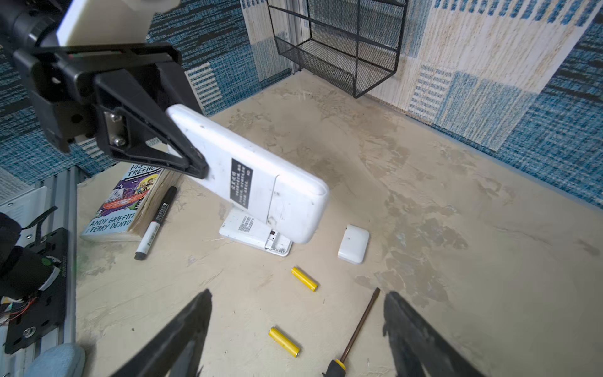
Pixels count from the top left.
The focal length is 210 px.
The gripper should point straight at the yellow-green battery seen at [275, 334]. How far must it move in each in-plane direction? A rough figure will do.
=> left by 27 millimeters and down by 191 millimeters
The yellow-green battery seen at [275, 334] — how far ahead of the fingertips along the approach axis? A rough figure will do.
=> 100 millimeters
